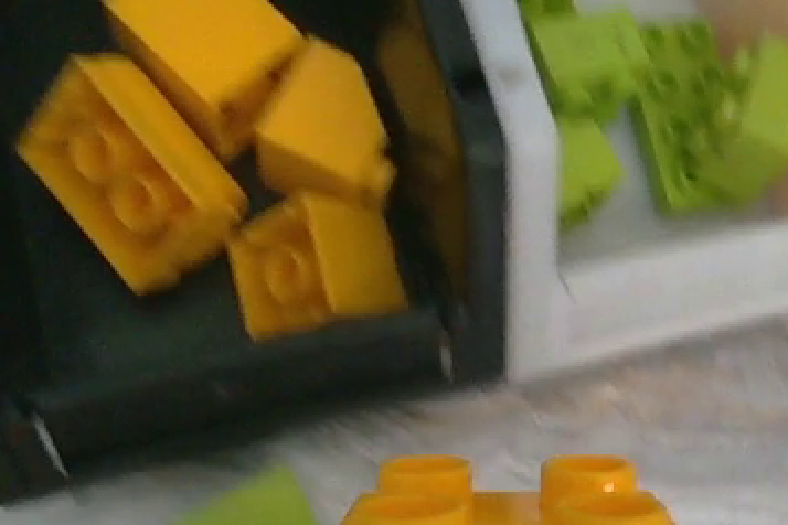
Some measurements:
<question>If the yellow brick at (124, 166) were pushed a little toward the right edge of the frame, would it get farther from the centre?</question>
<answer>No.</answer>
<question>Sorting the yellow brick at (124, 166) and the lime green brick at (590, 168) by pixel x in descending order, which comes first, the yellow brick at (124, 166) or the lime green brick at (590, 168)?</question>
<answer>The lime green brick.</answer>
<question>Where should a robot be, left or right of the lime green brick at (590, 168), to push it away from the side edge of the picture it's nearest?</question>
<answer>Right.</answer>
